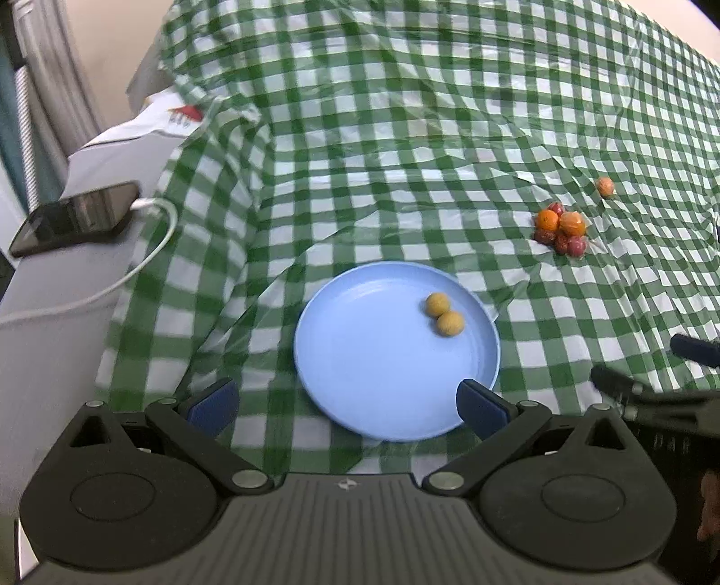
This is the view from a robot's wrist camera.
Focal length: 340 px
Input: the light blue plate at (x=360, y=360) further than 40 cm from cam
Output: No.
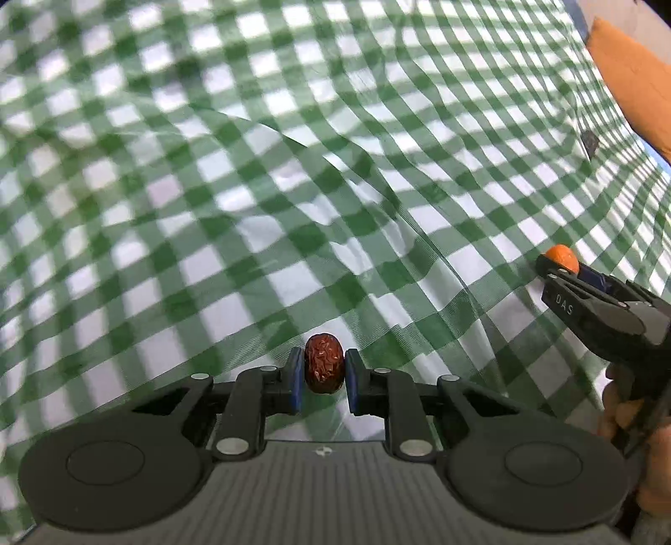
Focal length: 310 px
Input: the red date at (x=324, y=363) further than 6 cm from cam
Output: Yes.
